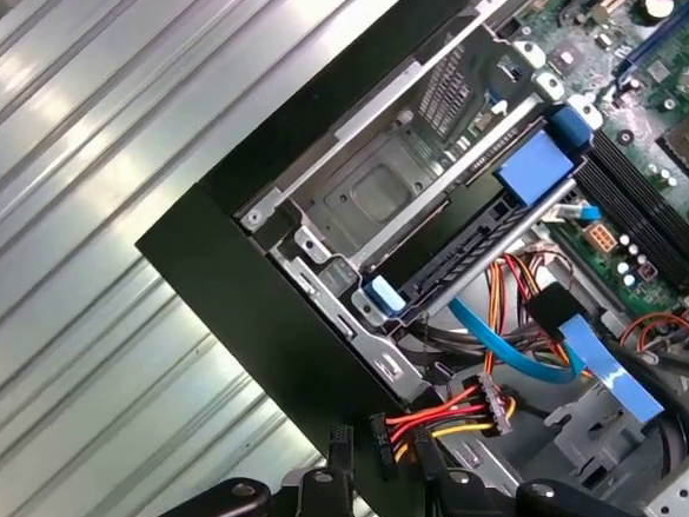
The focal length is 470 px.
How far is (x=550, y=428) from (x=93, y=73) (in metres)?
0.44

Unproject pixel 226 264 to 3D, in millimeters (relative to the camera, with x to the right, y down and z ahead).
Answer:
(-45, 2, 180)

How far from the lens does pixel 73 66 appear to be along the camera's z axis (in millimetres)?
364

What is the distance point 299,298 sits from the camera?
0.588ft

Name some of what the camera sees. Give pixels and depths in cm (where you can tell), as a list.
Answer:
- disk (470,256): 20.1 cm
- blue cable (505,348)

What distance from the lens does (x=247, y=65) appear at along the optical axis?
363 mm

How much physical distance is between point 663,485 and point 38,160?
1.454 feet

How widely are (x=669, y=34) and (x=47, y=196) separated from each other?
1.571 ft

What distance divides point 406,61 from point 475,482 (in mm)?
151

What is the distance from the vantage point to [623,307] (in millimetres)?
334

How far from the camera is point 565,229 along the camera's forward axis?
331 millimetres

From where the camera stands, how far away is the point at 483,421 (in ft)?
0.57

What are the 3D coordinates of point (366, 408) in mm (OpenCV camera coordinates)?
(9, 57, 177)

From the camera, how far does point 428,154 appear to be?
34.9cm

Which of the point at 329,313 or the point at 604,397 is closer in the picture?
the point at 329,313

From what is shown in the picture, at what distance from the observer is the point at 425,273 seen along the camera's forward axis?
198mm

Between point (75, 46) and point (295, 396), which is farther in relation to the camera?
point (75, 46)
